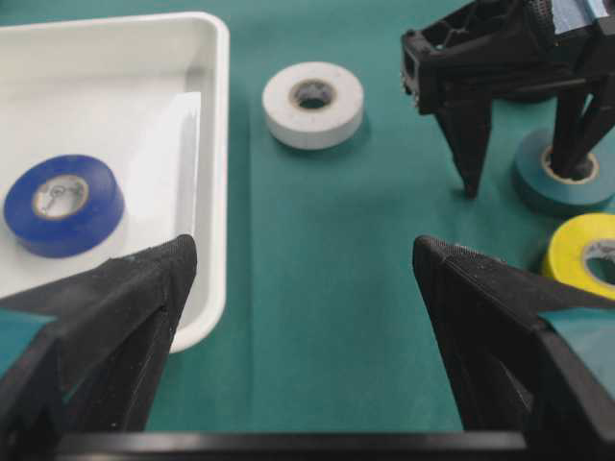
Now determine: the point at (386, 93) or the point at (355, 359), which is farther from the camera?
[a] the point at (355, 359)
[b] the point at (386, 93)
b
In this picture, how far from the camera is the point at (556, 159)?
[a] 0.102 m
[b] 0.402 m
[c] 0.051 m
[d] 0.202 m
b
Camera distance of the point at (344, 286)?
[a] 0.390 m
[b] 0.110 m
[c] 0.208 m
a
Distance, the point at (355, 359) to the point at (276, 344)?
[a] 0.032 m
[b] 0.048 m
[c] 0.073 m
b
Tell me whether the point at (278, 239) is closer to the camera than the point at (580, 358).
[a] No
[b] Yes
a
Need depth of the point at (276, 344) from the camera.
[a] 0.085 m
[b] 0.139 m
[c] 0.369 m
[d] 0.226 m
c
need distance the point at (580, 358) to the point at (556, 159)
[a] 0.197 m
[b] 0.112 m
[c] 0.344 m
c
